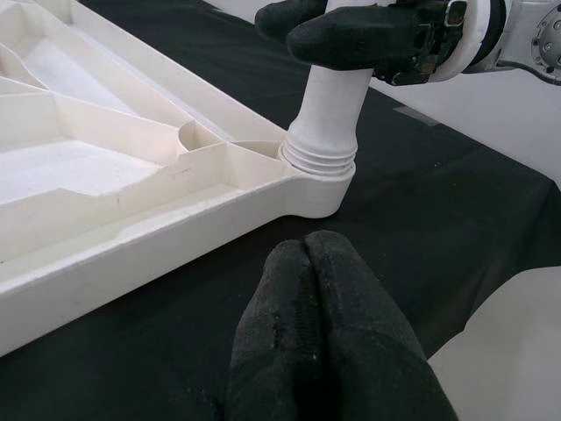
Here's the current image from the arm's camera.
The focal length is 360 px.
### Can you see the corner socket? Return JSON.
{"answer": true}

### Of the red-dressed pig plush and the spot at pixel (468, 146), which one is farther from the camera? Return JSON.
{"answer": null}

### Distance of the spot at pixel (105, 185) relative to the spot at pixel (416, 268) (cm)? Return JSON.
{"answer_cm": 20}

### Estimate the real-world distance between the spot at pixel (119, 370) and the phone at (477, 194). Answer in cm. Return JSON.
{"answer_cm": null}

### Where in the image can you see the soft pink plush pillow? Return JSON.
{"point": null}

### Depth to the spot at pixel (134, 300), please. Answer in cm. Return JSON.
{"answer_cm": 16}

